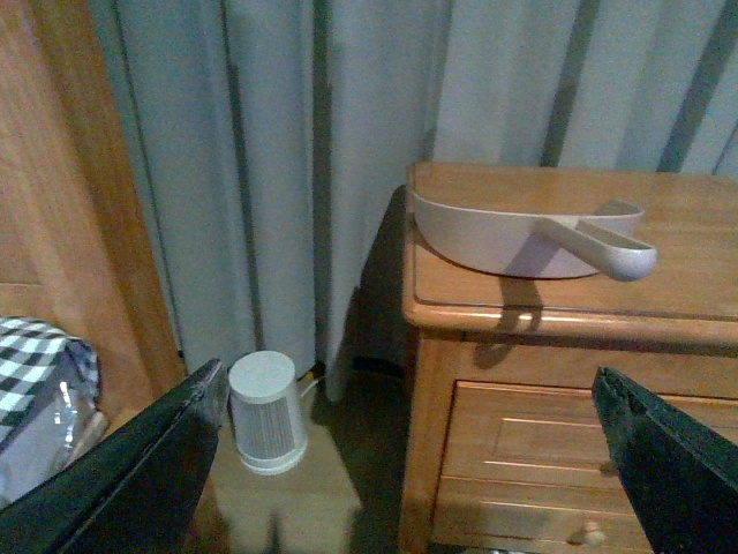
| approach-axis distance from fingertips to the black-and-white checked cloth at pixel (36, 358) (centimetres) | 16.8 |
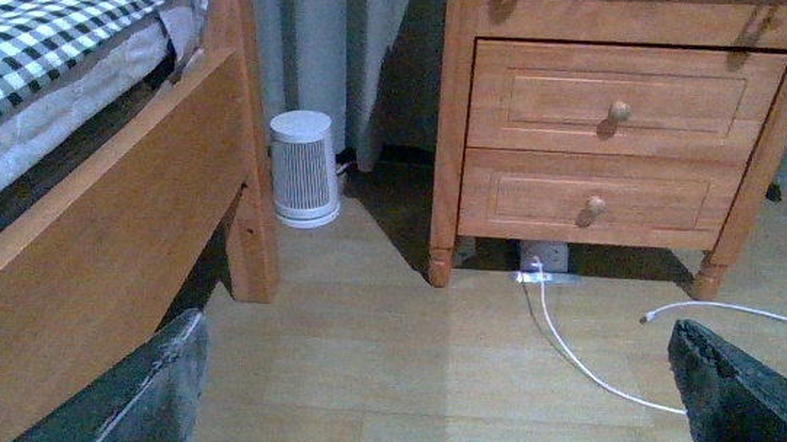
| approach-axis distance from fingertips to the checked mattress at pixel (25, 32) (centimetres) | 30.0 |
